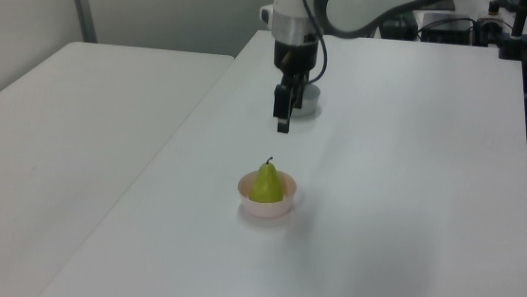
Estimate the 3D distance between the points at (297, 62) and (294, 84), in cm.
4.4
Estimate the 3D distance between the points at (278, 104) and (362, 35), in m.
0.205
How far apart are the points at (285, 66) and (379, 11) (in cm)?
21.8
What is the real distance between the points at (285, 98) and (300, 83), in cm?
5.3
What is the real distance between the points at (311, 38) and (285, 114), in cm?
13.5
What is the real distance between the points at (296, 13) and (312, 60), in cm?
9.7
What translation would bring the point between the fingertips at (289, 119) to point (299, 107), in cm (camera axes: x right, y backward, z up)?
2.3, -2.8, 2.5
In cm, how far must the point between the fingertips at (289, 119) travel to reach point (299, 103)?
4.5
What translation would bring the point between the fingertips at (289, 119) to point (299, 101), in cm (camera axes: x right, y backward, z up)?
2.0, -2.0, 3.7
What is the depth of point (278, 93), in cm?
98.4
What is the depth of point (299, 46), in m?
0.977
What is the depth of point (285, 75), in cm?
99.4
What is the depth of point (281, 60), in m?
0.984
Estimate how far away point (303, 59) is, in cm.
97.1
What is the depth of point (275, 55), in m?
0.994
